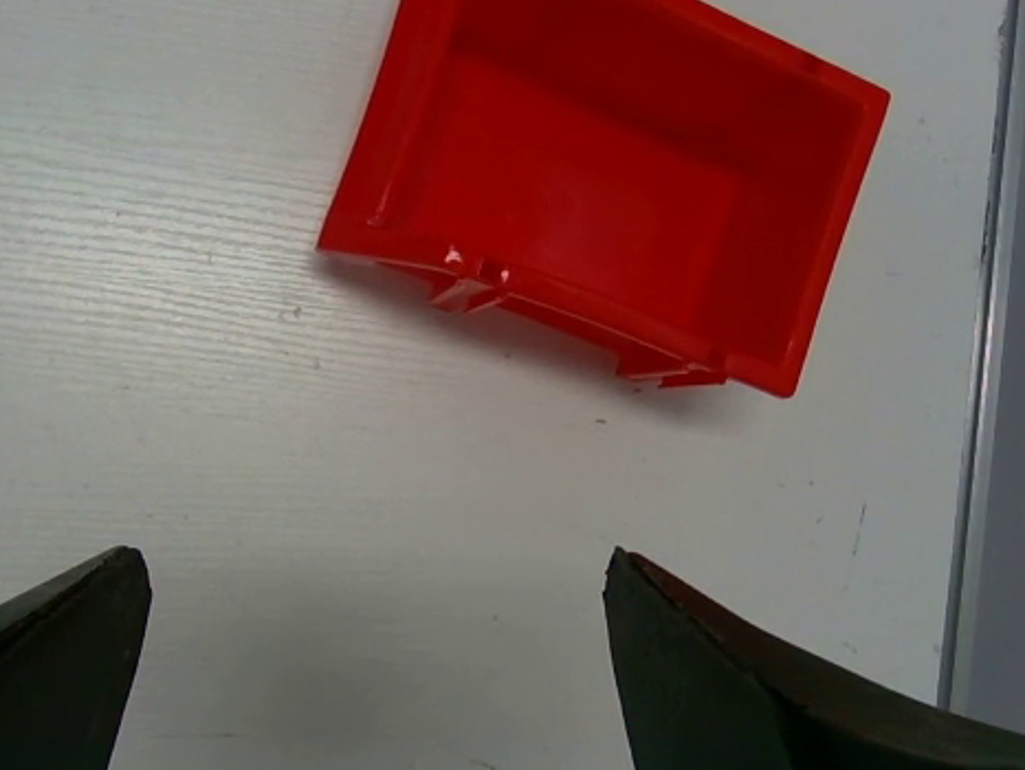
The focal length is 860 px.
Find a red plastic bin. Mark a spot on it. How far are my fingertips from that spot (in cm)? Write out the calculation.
Where the fingertips would meet: pixel (375, 571), depth ≈ 14.9 cm
Red plastic bin: pixel (590, 152), depth ≈ 37.2 cm
Ahead = object depth − fingertip depth = 37.2 − 14.9 = 22.3 cm
Right of the fingertips ≈ 8.4 cm
Down from the fingertips ≈ -15.6 cm
Straight-line distance = √(ahead² + right² + down²) = √(22.3² + 8.4² + (-15.6)²) = 28.5 cm
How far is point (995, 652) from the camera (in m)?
0.442
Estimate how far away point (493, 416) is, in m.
0.373
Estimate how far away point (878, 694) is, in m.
0.088
